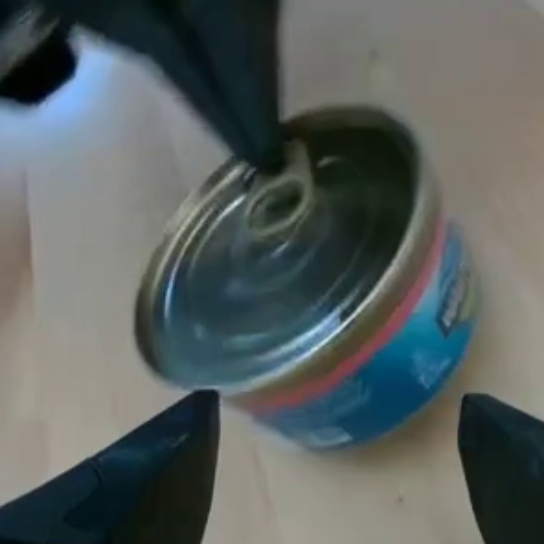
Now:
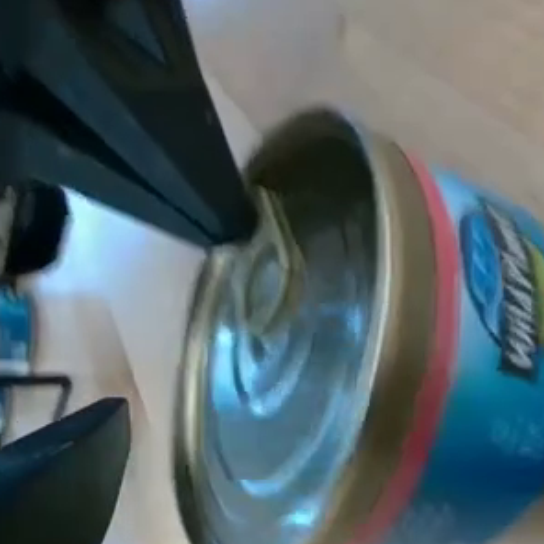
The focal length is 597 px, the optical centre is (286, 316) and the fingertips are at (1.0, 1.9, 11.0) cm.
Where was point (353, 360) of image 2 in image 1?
[339, 290]
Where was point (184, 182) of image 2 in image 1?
[259, 108]
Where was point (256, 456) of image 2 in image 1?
[215, 316]
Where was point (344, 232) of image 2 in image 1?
[358, 202]
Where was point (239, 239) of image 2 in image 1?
[264, 168]
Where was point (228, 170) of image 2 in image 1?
[275, 116]
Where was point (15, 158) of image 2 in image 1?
[107, 13]
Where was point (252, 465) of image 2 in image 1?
[208, 320]
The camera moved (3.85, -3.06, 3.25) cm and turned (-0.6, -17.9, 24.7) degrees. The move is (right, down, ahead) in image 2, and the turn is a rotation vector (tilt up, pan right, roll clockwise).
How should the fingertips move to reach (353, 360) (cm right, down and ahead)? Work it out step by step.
In image 1: (339, 290)
Lens distortion: small
Without the rotation = (339, 290) rotated by (0.6, 17.9, -24.7) degrees = (514, 218)
Shift in x = 514 - 353 = 161 px
Pixels from centre = 514 - 286 = 228 px
Depth = (focal length · move right - pixels from centre · move ahead) / shift = (597 · 3.85 - 228 · 3.25) / 161 = (2298.45 - 741) / 161 = 1557.45 / 161 = 9.7 cm
Right of the camera = (x - centre x) · depth / focal length = (353 - 286) · 9.7 / 597 = 1.1 cm
Down from the camera = (y - centre y) · depth / focal length = (360 - 316) · 9.7 / 597 = 0.7 cm
Offset = (right, down, depth) - fingertips = (1.1, 0.7, 9.7) - (1.0, 1.9, 11.0) = (0.1, -1.2, -1.3) cm
Between the fingers? maybe
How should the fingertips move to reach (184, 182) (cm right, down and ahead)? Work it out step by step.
In image 1: (259, 108)
Lens distortion: small
Without the rotation = (259, 108) rotated by (0.6, 17.9, -24.7) degrees = (354, 89)
Shift in x = 354 - 184 = 170 px
Pixels from centre = 354 - 286 = 68 px
Depth = (focal length · move right - pixels from centre · move ahead) / shift = (597 · 3.85 - 68 · 3.25) / 170 = (2298.45 - 221) / 170 = 2077.45 / 170 = 12.2 cm
Right of the camera = (x - centre x) · depth / focal length = (184 - 286) · 12.2 / 597 = -2.1 cm
Down from the camera = (y - centre y) · depth / focal length = (182 - 316) · 12.2 / 597 = -2.7 cm
Offset = (right, down, depth) - fingertips = (-2.1, -2.7, 12.2) - (1.0, 1.9, 11.0) = (-3.1, -4.6, 1.2) cm
Between the fingers? no
